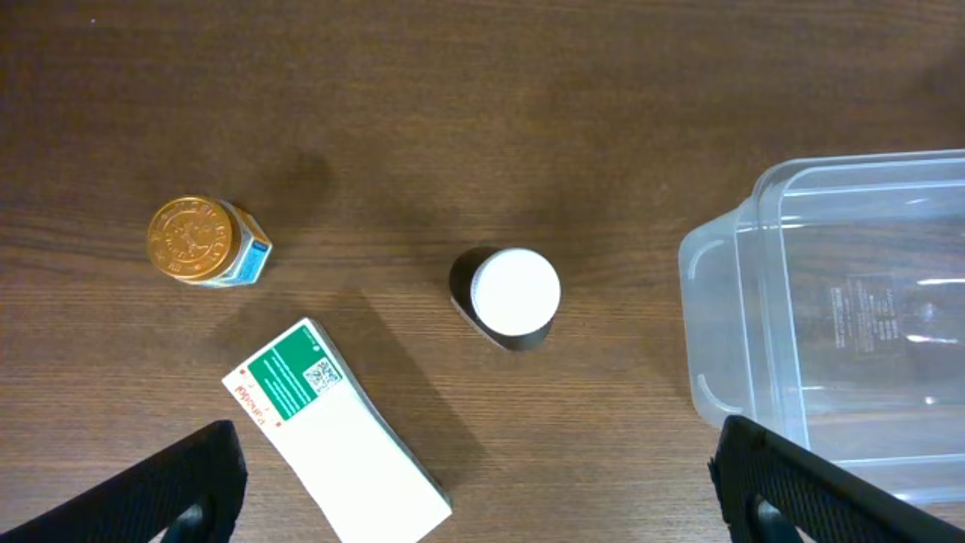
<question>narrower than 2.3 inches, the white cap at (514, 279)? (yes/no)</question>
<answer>yes</answer>
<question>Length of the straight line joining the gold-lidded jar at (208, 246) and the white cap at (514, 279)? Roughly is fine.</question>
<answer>Just about 15 centimetres.</answer>
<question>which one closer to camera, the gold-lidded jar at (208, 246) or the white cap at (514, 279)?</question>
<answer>The white cap.</answer>
